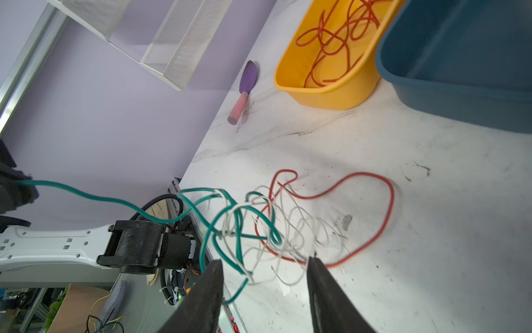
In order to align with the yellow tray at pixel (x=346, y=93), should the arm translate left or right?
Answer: From what I can see, right.
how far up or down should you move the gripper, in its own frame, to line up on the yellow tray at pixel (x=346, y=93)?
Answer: Move the gripper 5.3 cm up.
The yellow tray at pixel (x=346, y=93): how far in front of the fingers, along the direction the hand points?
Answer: About 18.3 cm, forward only.
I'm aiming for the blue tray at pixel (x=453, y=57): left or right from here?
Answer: Right, that's it.
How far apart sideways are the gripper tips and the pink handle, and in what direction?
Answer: 6.1 cm left, roughly.
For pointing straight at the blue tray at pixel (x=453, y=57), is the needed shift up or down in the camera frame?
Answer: In the picture, up.
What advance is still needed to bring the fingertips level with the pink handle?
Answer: Something like 39.2 cm.
